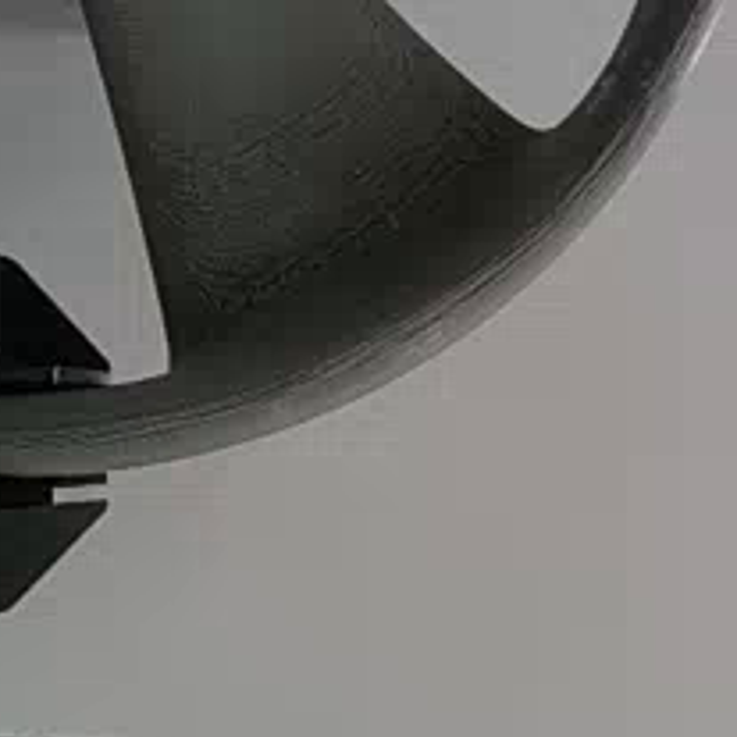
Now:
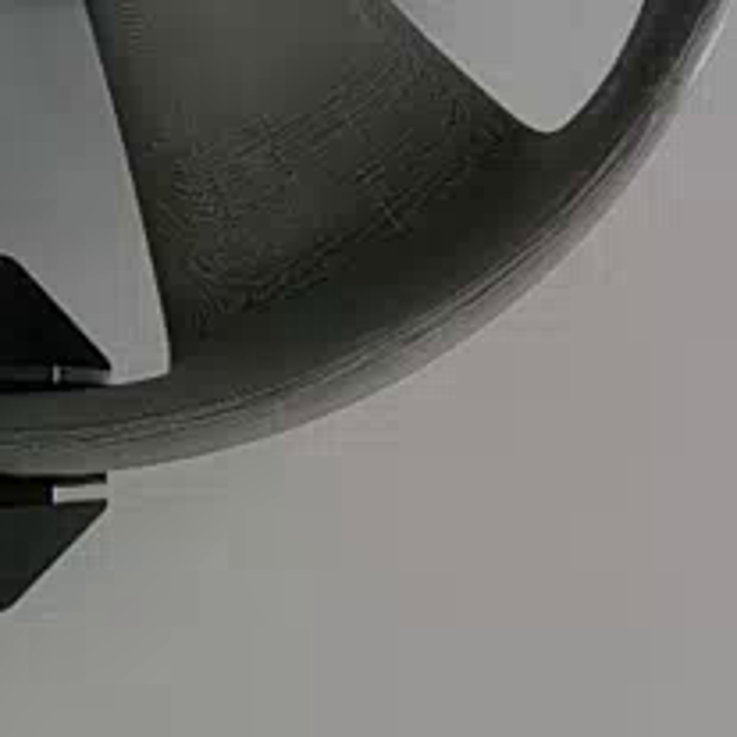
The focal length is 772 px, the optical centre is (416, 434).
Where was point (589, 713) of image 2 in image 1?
[531, 646]
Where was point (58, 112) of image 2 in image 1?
[74, 141]
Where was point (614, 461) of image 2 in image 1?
[547, 429]
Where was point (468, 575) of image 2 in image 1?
[425, 527]
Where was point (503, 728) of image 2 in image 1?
[459, 659]
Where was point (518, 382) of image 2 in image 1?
[464, 364]
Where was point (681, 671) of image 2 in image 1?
[610, 609]
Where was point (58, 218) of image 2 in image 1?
[75, 230]
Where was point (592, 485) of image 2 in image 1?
[529, 451]
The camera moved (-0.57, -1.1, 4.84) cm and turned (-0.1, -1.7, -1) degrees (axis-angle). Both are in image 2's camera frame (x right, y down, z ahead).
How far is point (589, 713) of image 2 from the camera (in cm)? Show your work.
Match in image 1: (531, 646)
Lens distortion: small
Without the rotation = (531, 646) rotated by (0.1, 1.7, 1) degrees = (551, 648)
Parallax in y = 648 - 713 = -65 px
Pixels from centre = 648 - 434 = 214 px
Depth = (focal length * move down - pixels from centre * move ahead) / parallax = (772 * (-1.1) - 214 * 4.84) / (-65) = (-849.2 - 1035.76) / (-65) = -1884.96 / (-65) = 29.0 cm
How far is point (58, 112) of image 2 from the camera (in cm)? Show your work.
Match in image 1: (74, 141)
Lens distortion: small
Without the rotation = (74, 141) rotated by (0.1, 1.7, 1) degrees = (106, 137)
Parallax in x = 106 - 58 = 48 px
Pixels from centre = 106 - 416 = -310 px
Depth = (focal length * move right - pixels from centre * move ahead) / parallax = (772 * (-0.57) - (-310) * 4.84) / 48 = (-440.04 - (-1500.4)) / 48 = 1060.36 / 48 = 22.1 cm
